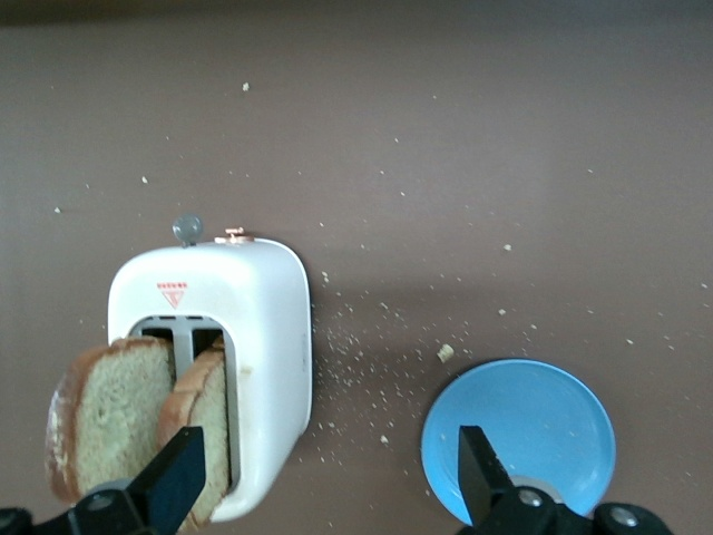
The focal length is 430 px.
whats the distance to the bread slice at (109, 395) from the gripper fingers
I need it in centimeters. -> 19.7 centimeters
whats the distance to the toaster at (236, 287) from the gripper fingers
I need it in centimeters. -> 18.9 centimeters
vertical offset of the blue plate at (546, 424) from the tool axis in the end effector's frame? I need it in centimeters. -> down by 12.8 centimeters
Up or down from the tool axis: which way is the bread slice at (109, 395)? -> down
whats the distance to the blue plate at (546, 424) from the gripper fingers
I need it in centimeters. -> 38.1 centimeters
